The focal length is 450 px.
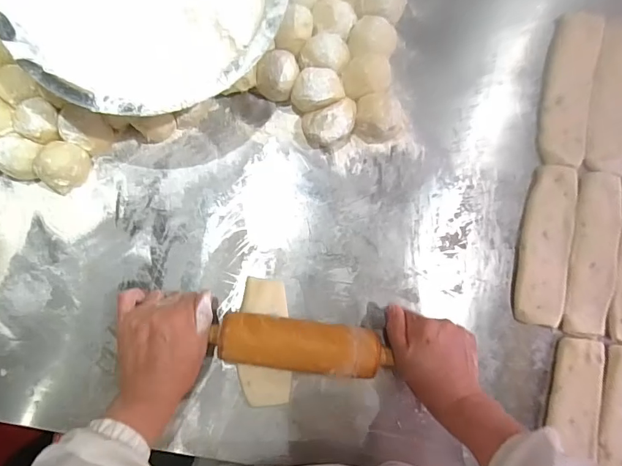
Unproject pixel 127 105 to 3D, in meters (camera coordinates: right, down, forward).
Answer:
(-0.168, -0.117, 0.403)

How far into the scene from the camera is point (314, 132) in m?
0.504

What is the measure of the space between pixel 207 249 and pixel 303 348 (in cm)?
16.3

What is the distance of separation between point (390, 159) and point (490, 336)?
23.8 centimetres

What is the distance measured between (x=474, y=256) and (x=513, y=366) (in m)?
0.135

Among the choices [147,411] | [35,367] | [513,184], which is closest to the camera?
[147,411]

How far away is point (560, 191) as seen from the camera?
56.0 centimetres

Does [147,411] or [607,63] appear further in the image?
[607,63]

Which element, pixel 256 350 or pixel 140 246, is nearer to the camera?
pixel 256 350

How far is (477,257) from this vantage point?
0.551 metres

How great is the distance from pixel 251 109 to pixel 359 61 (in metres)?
0.136

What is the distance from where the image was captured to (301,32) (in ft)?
1.667

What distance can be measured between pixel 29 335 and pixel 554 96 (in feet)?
2.245

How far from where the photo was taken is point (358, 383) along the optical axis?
0.515 m

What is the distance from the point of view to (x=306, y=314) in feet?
1.721

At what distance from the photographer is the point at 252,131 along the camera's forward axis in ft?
1.766

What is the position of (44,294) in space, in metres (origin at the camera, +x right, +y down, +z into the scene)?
(-0.308, 0.071, 0.501)

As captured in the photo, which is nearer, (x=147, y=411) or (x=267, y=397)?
(x=147, y=411)

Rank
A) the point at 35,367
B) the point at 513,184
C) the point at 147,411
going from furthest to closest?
the point at 513,184 > the point at 35,367 > the point at 147,411

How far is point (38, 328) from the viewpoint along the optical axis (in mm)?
497

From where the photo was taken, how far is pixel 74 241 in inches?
19.98

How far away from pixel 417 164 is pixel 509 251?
150 millimetres

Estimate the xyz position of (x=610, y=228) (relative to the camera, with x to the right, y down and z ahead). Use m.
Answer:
(0.354, -0.005, 0.560)
